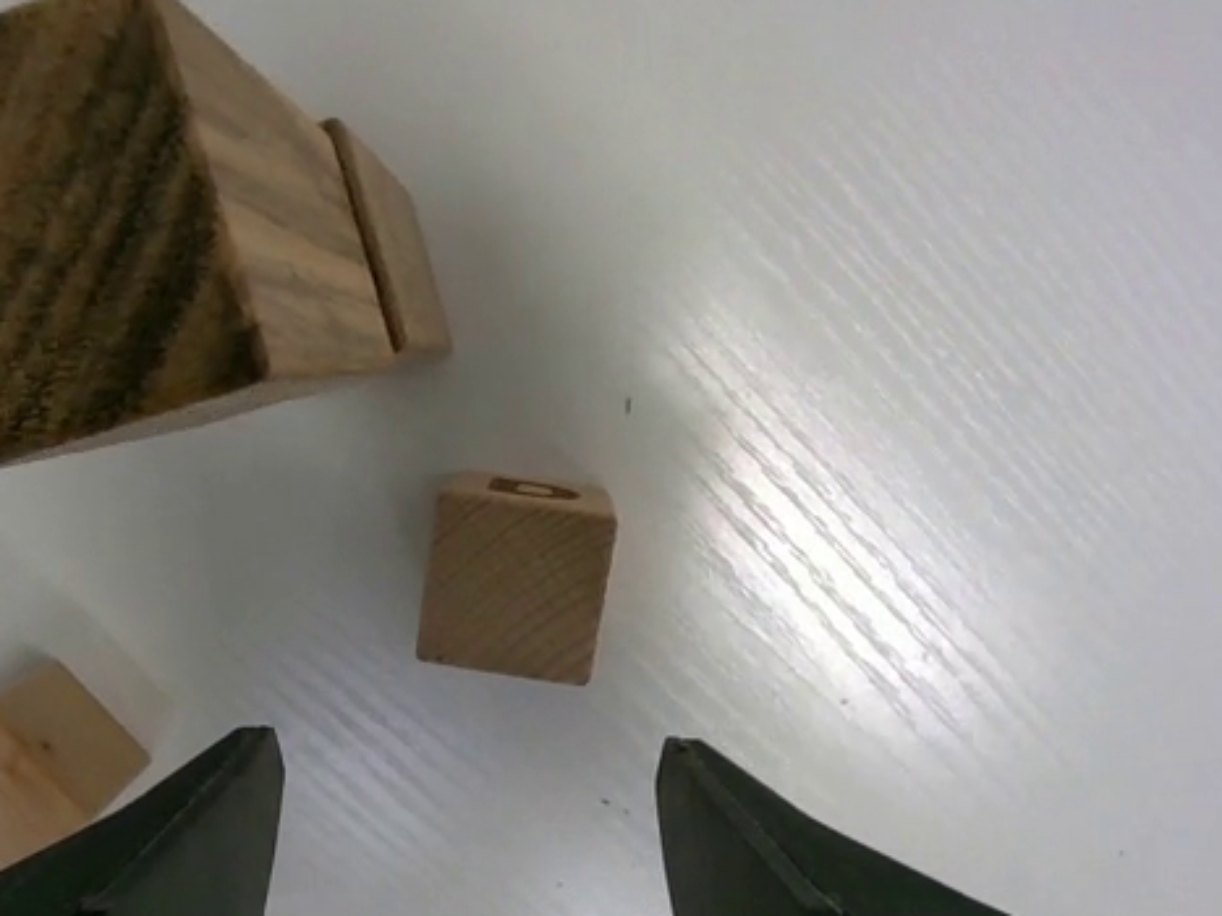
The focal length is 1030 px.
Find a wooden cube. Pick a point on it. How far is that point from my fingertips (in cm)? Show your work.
Where the fingertips would meet: at (460, 762), depth ≈ 14.9 cm
Wooden cube: at (522, 548), depth ≈ 16.8 cm
Ahead = object depth - fingertip depth = 16.8 - 14.9 = 1.9 cm
Right of the fingertips ≈ 1.0 cm
Down from the fingertips ≈ -3.2 cm
Distance = √(ahead² + right² + down²) = √(1.9² + 1.0² + (-3.2)²) = 3.9 cm
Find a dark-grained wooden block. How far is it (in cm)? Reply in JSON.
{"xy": [98, 234], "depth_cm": 7.4}
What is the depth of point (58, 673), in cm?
20.7
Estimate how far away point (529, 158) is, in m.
0.180
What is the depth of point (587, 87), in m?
0.177
